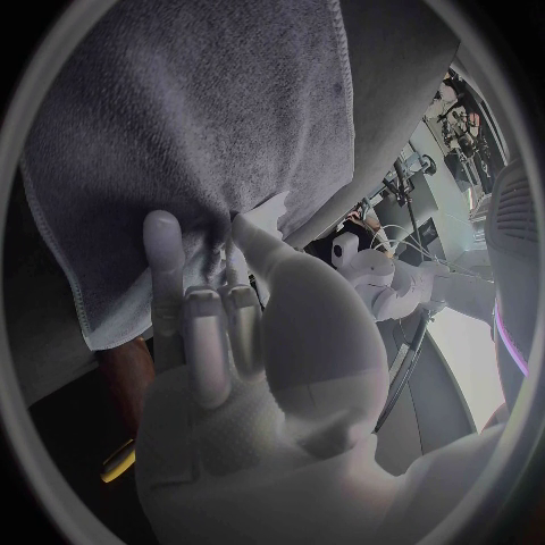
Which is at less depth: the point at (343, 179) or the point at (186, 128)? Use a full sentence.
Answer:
Of the point at (186, 128) and the point at (343, 179), the one nearer the lens is the point at (186, 128).
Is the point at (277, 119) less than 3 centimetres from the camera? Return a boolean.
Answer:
false
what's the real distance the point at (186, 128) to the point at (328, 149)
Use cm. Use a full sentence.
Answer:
The actual distance between the point at (186, 128) and the point at (328, 149) is close to 11.8 centimetres.
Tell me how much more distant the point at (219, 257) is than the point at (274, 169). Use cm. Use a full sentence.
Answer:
Seen from the camera, the point at (219, 257) lies further off than the point at (274, 169) by about 5.6 centimetres.
